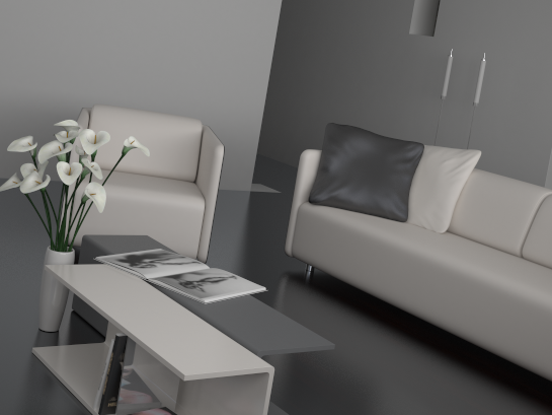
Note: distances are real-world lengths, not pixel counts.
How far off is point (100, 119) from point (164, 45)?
5.65 ft

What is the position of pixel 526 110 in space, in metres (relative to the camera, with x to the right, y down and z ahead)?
(1.89, -0.74, 6.76)

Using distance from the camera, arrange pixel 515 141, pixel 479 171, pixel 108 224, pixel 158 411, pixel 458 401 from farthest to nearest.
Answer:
pixel 515 141, pixel 479 171, pixel 108 224, pixel 458 401, pixel 158 411

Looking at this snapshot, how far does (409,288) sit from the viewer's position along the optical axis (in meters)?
4.27

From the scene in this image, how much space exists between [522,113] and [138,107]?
290cm

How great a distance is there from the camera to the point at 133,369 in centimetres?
275

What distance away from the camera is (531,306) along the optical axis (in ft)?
12.3

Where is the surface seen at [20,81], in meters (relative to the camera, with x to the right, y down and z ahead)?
(-1.74, -0.85, 5.97)

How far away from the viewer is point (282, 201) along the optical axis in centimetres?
703

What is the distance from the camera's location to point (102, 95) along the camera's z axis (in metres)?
6.33

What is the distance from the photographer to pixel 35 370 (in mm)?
3049

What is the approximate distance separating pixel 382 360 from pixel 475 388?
0.38 m

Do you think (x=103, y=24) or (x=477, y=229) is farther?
(x=103, y=24)

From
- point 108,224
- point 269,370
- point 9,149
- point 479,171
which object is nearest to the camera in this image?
point 269,370

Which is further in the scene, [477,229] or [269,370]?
[477,229]

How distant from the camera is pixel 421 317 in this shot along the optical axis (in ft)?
13.9

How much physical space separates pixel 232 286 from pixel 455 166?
6.63 ft

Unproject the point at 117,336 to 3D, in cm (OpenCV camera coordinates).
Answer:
(-47, 38, 270)

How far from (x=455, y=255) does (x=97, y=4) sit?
3.29 metres

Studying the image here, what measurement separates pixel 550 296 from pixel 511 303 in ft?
0.56

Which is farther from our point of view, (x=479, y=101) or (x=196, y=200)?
(x=479, y=101)

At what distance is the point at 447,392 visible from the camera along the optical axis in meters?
3.54

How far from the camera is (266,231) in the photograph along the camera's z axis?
5834 millimetres
